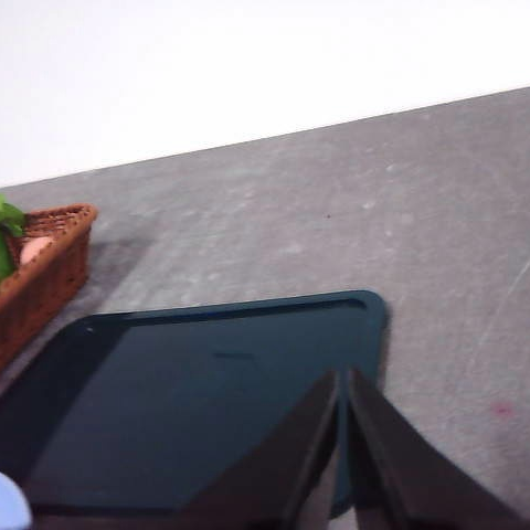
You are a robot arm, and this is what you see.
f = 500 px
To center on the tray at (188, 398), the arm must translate left.
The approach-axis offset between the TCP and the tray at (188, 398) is 15.4cm.
